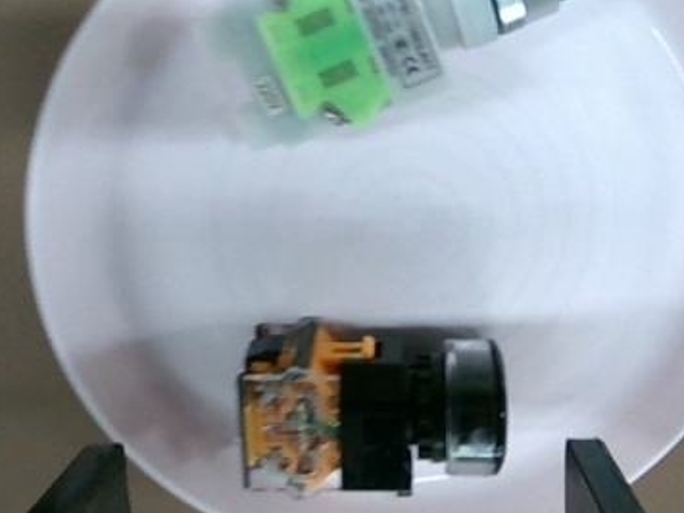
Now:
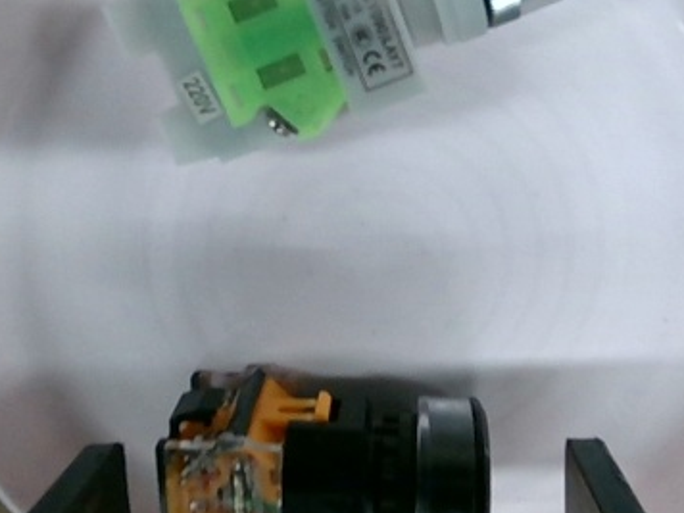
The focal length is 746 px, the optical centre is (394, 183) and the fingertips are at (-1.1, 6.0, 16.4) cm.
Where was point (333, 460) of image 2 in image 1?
[379, 388]
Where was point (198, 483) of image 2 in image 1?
[270, 409]
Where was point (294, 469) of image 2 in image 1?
[348, 396]
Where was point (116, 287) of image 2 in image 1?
[195, 252]
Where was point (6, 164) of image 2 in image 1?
[107, 152]
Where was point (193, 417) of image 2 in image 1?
[261, 358]
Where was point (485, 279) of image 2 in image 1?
[498, 240]
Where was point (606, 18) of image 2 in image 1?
[592, 24]
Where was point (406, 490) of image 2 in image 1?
[438, 413]
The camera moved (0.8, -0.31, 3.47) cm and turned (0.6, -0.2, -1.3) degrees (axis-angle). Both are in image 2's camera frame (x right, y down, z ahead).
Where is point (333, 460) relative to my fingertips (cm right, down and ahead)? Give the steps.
In image 1: (379, 388)
Lens distortion: small
With the camera's turn undone = (379, 388) rotated by (-0.6, 0.2, 1.3) degrees = (377, 396)
Shift in y = 396 - 460 = -64 px
Pixels from centre = 396 - 183 = 213 px
Depth = (focal length * move down - pixels from centre * move ahead) / shift = (746 * (-0.31) - 213 * 3.47) / (-64) = (-231.26 - 739.11) / (-64) = -970.37 / (-64) = 15.2 cm
Right of the camera = (x - centre x) * depth / focal length = (333 - 394) * 15.2 / 746 = -1.2 cm
Down from the camera = (y - centre y) * depth / focal length = (460 - 183) * 15.2 / 746 = 5.6 cm
From the fingertips = (right, down, depth) - fingertips = (-1.2, 5.6, 15.2) - (-1.1, 6.0, 16.4) = (-0.1, -0.4, -1.2) cm
Would closing now pinch that exact spot? yes
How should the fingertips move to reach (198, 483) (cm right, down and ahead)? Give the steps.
In image 1: (270, 409)
Lens distortion: small
With the camera's turn undone = (270, 409) rotated by (-0.6, 0.2, 1.3) degrees = (267, 415)
Shift in x = 267 - 198 = 69 px
Pixels from centre = 267 - 394 = -127 px
Depth = (focal length * move right - pixels from centre * move ahead) / shift = (746 * 0.8 - (-127) * 3.47) / 69 = (596.8 - (-440.69)) / 69 = 1037.49 / 69 = 15.0 cm
Right of the camera = (x - centre x) * depth / focal length = (198 - 394) * 15.0 / 746 = -3.9 cm
Down from the camera = (y - centre y) * depth / focal length = (483 - 183) * 15.0 / 746 = 6.0 cm
From the fingertips = (right, down, depth) - fingertips = (-3.9, 6.0, 15.0) - (-1.1, 6.0, 16.4) = (-2.8, 0.0, -1.4) cm
Would closing now pinch that exact spot? maybe
